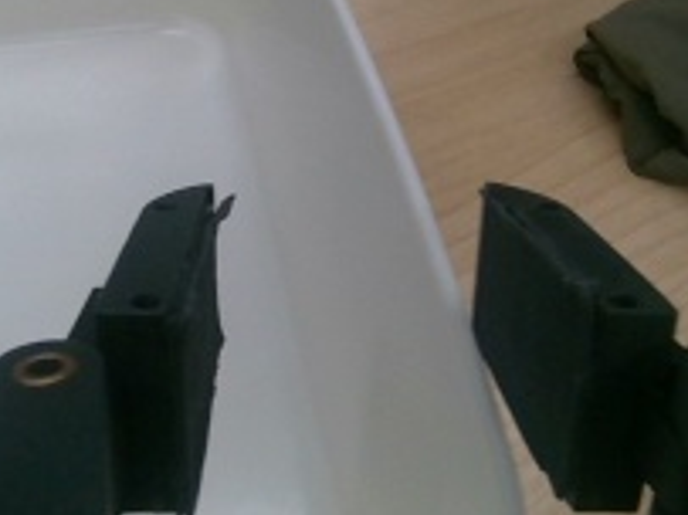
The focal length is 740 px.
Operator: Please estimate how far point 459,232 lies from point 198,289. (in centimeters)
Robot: 17.7 cm.
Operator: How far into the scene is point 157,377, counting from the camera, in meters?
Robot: 0.074 m.
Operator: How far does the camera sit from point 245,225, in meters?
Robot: 0.240 m.
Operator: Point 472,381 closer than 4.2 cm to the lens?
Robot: Nope.
